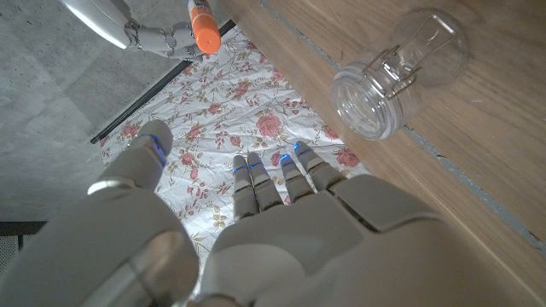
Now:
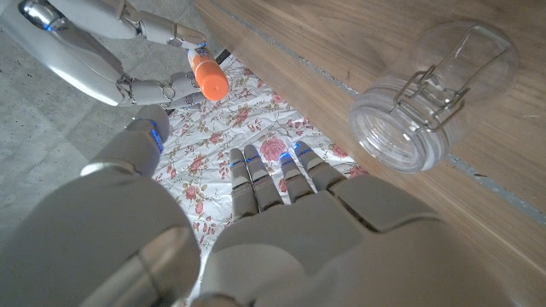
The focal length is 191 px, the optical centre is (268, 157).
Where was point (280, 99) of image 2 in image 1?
[280, 76]
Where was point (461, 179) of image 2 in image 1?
[427, 160]
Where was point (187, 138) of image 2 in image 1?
[186, 106]
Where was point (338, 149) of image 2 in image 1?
[330, 131]
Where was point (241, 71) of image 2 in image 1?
[245, 44]
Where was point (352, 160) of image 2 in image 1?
[342, 143]
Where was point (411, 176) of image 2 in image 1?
[389, 157]
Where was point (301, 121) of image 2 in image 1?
[298, 101]
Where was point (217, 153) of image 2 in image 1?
[214, 123]
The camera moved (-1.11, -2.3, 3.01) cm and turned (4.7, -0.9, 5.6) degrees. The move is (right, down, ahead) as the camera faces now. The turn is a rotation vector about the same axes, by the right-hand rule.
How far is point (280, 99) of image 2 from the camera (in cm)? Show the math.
Same point in image 1: (280, 76)
Lens distortion: small, but non-square pixels can throw off triangulation
Depth by eye ~ 68.1 cm
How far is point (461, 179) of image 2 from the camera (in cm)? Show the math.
Same point in image 1: (427, 160)
Lens distortion: small
With the camera's turn undone = (427, 160) rotated by (-4.7, 0.9, -5.6) degrees = (433, 160)
Disparity in x = 433 - 461 = -28 px
Pixels from centre = 433 - 268 = 165 px
Depth = (focal length * move right - pixels from centre * move ahead) / disparity = (191 * (-1.11) - 165 * 3.01) / (-28) = (-212.01 - 496.65) / (-28) = -708.66 / (-28) = 25.3 cm
